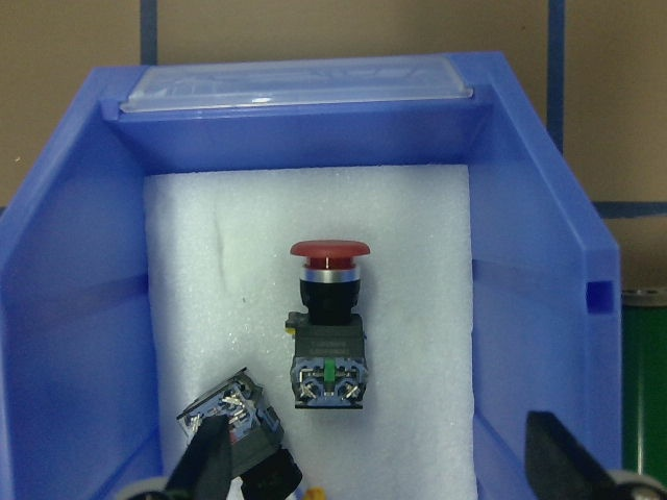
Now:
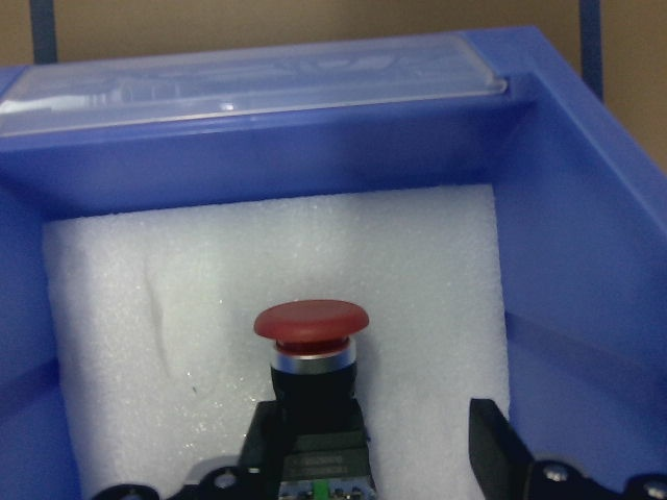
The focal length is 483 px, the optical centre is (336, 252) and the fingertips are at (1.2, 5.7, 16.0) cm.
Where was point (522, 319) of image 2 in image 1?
[484, 263]
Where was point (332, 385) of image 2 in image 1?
[341, 292]
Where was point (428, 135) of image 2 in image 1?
[418, 126]
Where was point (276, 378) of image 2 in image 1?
[303, 287]
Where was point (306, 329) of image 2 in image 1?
[326, 250]
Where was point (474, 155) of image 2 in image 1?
[454, 143]
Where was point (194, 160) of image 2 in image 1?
[257, 135]
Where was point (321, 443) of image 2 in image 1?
[331, 332]
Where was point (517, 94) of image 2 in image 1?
[479, 99]
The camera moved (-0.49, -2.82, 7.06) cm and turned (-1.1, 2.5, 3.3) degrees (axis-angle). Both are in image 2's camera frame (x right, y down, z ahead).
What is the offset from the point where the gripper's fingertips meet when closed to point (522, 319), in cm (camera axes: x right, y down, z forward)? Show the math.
Match in image 1: (484, 263)
Lens distortion: small
With the camera's turn undone = (484, 263) rotated by (1.1, -2.5, -3.3) degrees = (461, 246)
Disparity in y = 246 - 319 = -73 px
Pixels from centre = 246 - 252 = -6 px
Depth = (focal length * move down - pixels from centre * move ahead) / disparity = (483 * (-2.82) - (-6) * 7.06) / (-73) = (-1362.06 - (-42.36)) / (-73) = -1319.7 / (-73) = 18.1 cm
Right of the camera = (x - centre x) * depth / focal length = (522 - 336) * 18.1 / 483 = 7.0 cm
Down from the camera = (y - centre y) * depth / focal length = (319 - 252) * 18.1 / 483 = 2.5 cm
Offset = (right, down, depth) - fingertips = (7.0, 2.5, 18.1) - (1.2, 5.7, 16.0) = (5.8, -3.2, 2.1) cm
Is that point where the fingertips would close? no
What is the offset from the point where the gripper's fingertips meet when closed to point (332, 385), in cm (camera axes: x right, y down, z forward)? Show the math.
Match in image 1: (341, 292)
Lens distortion: small
With the camera's turn undone = (341, 292) rotated by (1.1, -2.5, -3.3) degrees = (322, 283)
Disparity in y = 283 - 385 = -102 px
Pixels from centre = 283 - 252 = 31 px
Depth = (focal length * move down - pixels from centre * move ahead) / disparity = (483 * (-2.82) - 31 * 7.06) / (-102) = (-1362.06 - 218.86) / (-102) = -1580.92 / (-102) = 15.5 cm
Right of the camera = (x - centre x) * depth / focal length = (332 - 336) * 15.5 / 483 = -0.1 cm
Down from the camera = (y - centre y) * depth / focal length = (385 - 252) * 15.5 / 483 = 4.3 cm
Offset = (right, down, depth) - fingertips = (-0.1, 4.3, 15.5) - (1.2, 5.7, 16.0) = (-1.3, -1.4, -0.5) cm
Is that point where the fingertips would close? maybe
